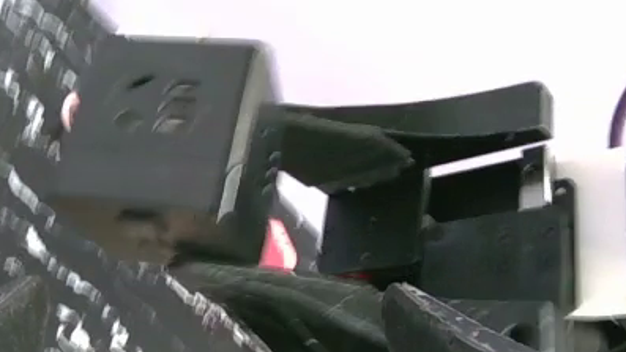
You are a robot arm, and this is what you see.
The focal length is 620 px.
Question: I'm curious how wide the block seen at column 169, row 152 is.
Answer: Around 6.9 centimetres.

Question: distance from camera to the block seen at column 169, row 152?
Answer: Around 17.7 centimetres.

